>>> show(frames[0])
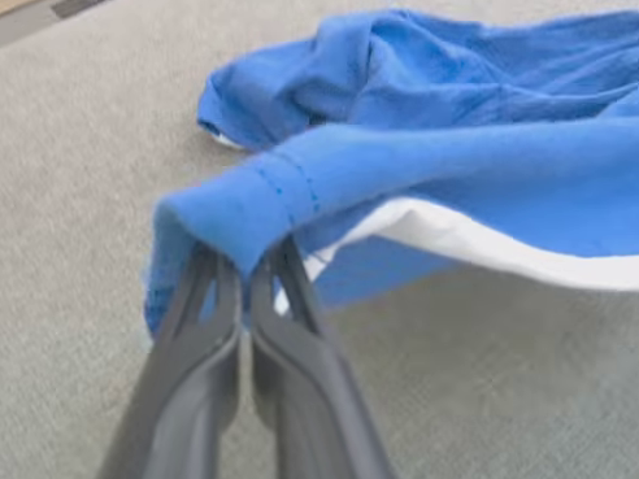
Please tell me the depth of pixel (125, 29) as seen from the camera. 14.3 inches
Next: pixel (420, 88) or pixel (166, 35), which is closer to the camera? pixel (420, 88)
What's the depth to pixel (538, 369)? 11.3 inches
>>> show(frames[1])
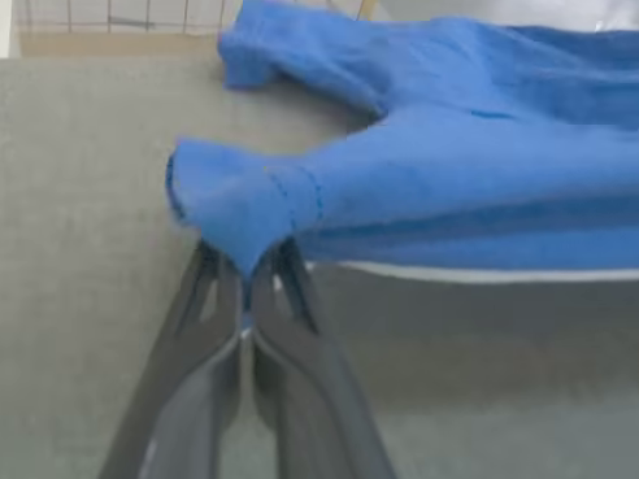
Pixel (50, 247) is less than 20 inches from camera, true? yes
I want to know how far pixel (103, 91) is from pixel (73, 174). 2.3 inches
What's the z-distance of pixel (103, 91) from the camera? 10.5 inches
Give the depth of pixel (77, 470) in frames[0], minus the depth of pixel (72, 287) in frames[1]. 1.5 inches
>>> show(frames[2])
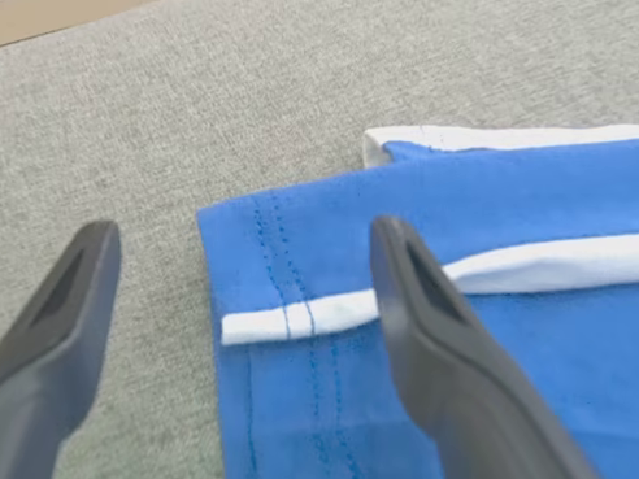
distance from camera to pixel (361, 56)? 7.9 inches
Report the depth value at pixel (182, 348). 5.5 inches
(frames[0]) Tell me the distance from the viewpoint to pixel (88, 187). 11.5 inches
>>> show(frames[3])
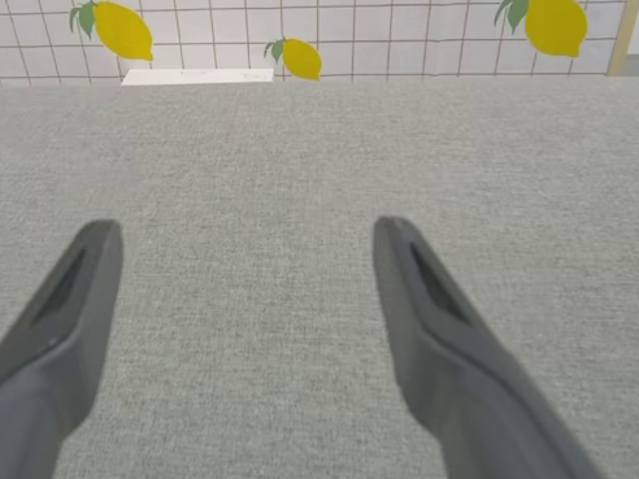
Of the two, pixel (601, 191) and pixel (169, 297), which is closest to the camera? pixel (169, 297)
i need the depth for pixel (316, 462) 7.4 inches
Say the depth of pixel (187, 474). 7.2 inches
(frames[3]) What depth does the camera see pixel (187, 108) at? 14.5 inches
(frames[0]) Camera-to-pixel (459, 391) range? 10.8 inches
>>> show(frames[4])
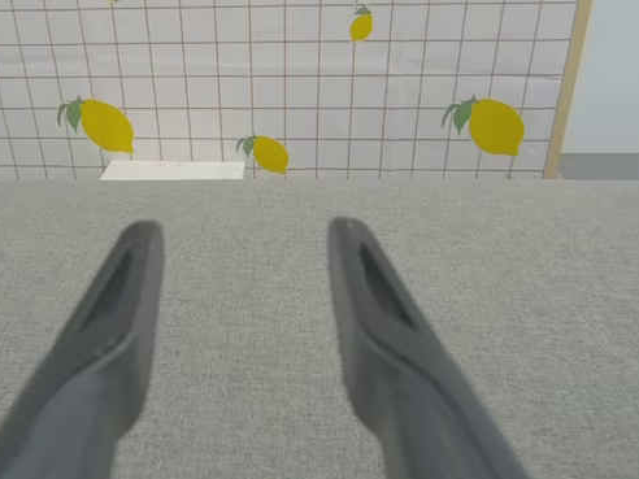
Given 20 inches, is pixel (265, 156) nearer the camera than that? no
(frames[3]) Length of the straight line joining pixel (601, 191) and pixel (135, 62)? 30.3 inches
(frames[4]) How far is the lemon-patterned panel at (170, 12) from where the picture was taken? 34.2 inches
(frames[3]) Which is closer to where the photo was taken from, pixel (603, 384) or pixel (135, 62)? pixel (603, 384)
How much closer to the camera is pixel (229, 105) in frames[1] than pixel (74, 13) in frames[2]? 17.0 inches
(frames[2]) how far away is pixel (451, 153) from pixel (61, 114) 4.5 inches
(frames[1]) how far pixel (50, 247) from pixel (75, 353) 1.6 inches
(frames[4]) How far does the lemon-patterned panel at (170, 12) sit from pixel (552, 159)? 24.1 inches
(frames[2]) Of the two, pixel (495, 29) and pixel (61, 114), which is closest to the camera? pixel (61, 114)
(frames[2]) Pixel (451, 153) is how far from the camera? 6.2 inches
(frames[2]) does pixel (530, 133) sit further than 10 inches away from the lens no
